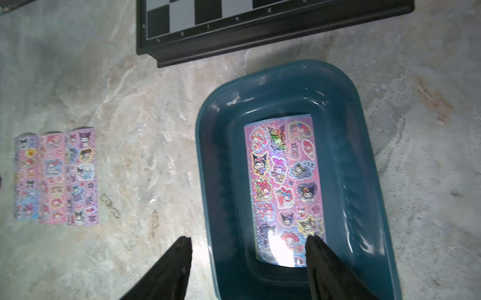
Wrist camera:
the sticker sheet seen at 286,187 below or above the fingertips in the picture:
above
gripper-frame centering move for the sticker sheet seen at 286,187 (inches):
2.0 to the right and 1.9 down
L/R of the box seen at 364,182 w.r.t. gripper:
right
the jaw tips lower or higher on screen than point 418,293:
higher
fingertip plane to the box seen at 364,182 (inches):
2.7
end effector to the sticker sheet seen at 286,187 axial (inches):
4.2
